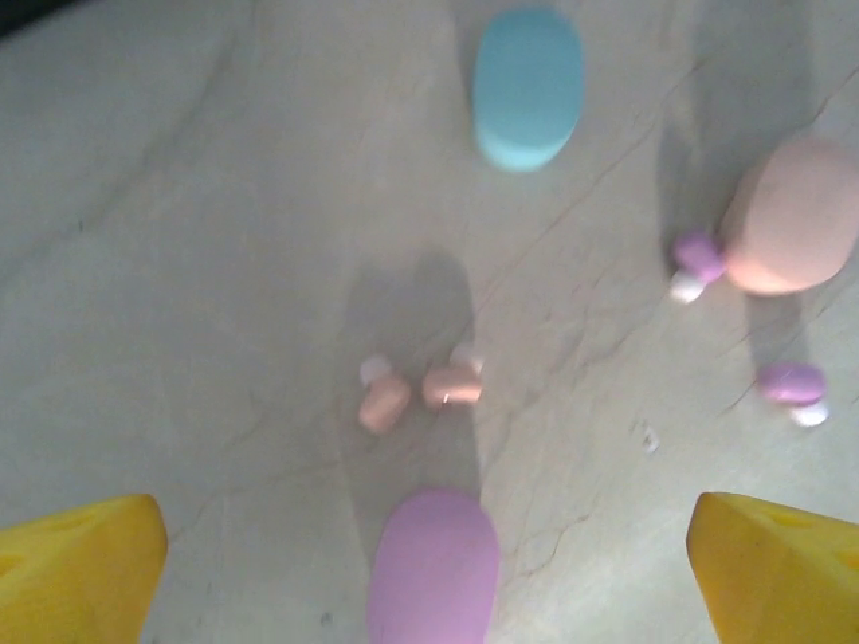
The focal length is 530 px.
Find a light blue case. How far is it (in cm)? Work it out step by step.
Pixel: (529, 70)
Endpoints: (474, 89), (583, 89)
Apparent span = 583 − 474 = 109 px
True span ≈ 4.0 cm
Distance from the camera = focal length × true span ÷ apparent span = 530 × 4.0 ÷ 109 = 19.4 cm
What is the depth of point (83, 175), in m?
0.210
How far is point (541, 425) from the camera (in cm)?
20.0
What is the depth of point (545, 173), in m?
0.214
